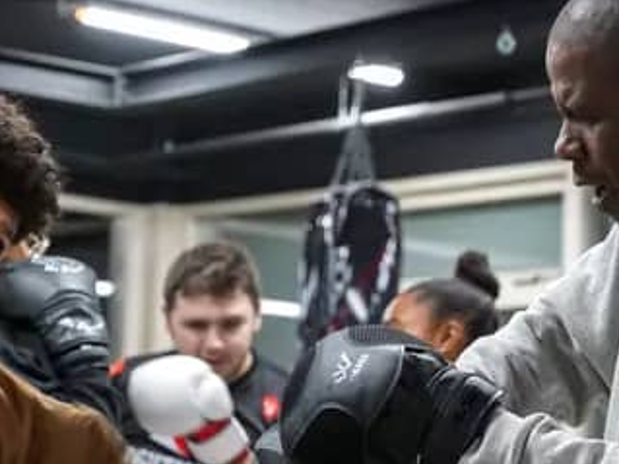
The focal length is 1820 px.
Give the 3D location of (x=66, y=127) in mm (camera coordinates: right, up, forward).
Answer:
(-1161, 502, 8692)

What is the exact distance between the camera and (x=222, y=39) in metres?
7.41

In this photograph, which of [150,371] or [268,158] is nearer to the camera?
[150,371]

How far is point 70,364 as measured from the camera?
3.17m

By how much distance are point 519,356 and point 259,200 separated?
7187 mm

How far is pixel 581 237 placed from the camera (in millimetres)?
7541

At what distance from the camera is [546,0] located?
6002 mm

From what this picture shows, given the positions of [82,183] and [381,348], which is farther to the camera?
[82,183]

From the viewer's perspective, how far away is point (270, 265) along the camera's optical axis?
367 inches

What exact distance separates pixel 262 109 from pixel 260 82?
5.56ft

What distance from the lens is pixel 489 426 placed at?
5.50 feet

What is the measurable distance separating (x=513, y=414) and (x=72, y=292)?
67.3 inches

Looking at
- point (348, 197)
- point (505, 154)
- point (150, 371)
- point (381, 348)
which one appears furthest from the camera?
point (505, 154)

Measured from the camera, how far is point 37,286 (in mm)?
3348

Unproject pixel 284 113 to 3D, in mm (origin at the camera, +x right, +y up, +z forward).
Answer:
(-123, 577, 8887)

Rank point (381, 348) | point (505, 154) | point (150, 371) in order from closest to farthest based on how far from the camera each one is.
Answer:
1. point (381, 348)
2. point (150, 371)
3. point (505, 154)

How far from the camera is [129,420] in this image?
3.78 meters

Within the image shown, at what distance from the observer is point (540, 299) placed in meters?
1.98

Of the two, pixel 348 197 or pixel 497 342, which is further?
pixel 348 197

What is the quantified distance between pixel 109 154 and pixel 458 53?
2911mm

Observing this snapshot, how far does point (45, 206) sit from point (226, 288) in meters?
1.85

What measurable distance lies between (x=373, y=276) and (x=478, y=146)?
2138mm

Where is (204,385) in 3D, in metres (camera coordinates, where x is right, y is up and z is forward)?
(-0.18, -0.27, 3.18)
